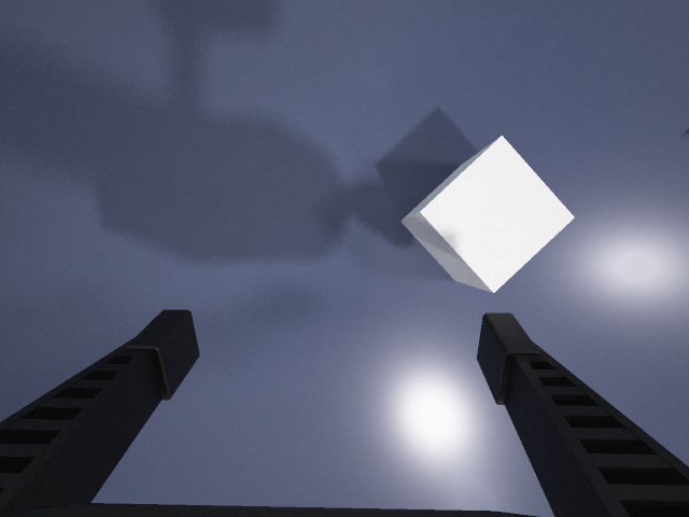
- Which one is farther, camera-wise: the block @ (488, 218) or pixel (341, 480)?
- Pixel (341, 480).
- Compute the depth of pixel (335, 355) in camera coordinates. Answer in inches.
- 7.9in.
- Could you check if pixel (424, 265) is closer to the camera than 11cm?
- No.
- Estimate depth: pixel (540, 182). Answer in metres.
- 0.143m.
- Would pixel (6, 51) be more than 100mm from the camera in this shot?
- Yes.
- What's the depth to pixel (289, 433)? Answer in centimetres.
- 20.1cm.
